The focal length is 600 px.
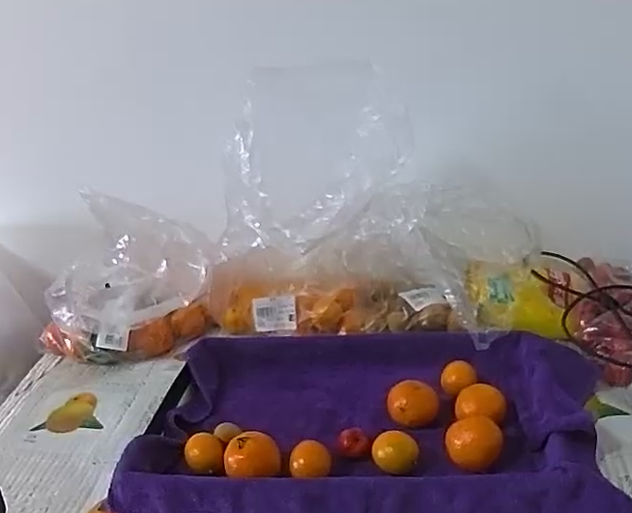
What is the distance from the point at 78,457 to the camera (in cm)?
49.7

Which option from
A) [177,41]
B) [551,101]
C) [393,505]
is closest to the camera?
[393,505]

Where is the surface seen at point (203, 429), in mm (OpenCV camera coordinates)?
(-103, 147, 505)

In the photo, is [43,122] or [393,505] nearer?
[393,505]

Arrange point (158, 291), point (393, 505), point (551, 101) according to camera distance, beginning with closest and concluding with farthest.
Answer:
point (393, 505)
point (158, 291)
point (551, 101)

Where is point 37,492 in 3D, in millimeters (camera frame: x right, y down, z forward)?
(-257, 188, 456)

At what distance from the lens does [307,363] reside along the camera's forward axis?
1.875 ft

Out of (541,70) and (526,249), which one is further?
(541,70)

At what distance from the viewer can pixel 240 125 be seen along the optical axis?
0.54 m

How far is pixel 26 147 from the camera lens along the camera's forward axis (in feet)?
2.52

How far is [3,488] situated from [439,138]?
0.58 metres

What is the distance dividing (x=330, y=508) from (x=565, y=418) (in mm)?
183

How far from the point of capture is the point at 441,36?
62.7 cm

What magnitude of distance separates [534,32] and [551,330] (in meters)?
0.33

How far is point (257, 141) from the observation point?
540 millimetres

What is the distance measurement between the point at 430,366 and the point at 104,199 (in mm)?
371

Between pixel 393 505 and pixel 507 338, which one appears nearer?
pixel 393 505

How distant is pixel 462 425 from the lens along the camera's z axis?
1.356 ft

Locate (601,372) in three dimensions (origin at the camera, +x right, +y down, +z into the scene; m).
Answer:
(0.257, 0.101, 0.485)

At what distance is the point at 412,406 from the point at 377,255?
0.18m

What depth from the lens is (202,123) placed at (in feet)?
2.34

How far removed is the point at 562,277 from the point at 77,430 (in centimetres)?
53.6

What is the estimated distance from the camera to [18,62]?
72.6 centimetres
